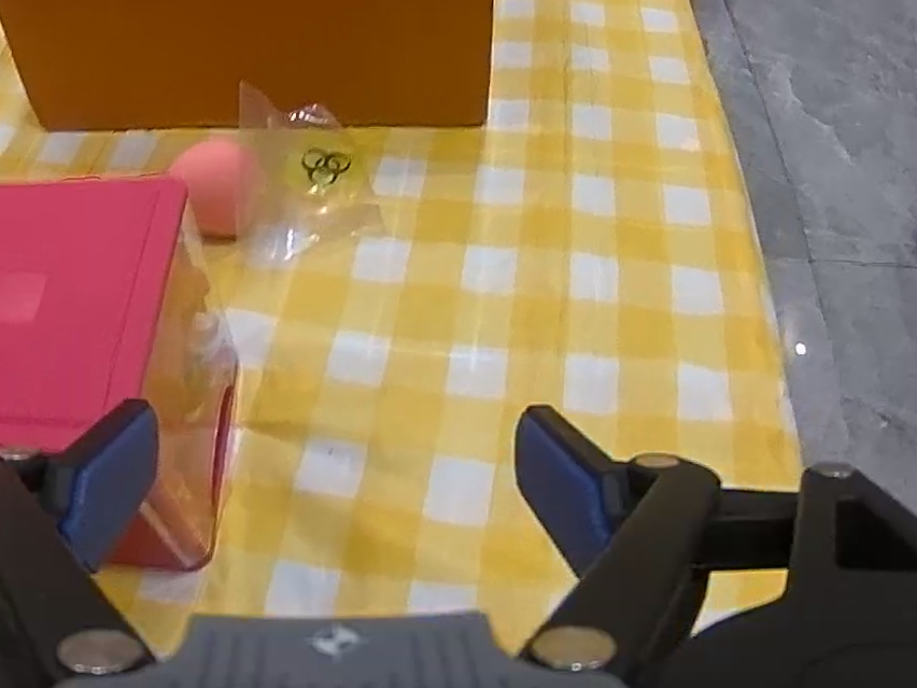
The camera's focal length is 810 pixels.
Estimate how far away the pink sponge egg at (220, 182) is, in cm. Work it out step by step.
Actual size ≈ 4.7 cm
Endpoints: (199, 142), (242, 221)
Apparent size = √((242 - 199)² + (221 - 142)²) = 90 px
Distance from the camera = focal length × actual size / apparent size = 810 × 4.7 / 90 = 42.3 cm
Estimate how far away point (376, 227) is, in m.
0.436
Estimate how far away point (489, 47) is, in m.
0.442
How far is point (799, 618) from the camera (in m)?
0.055
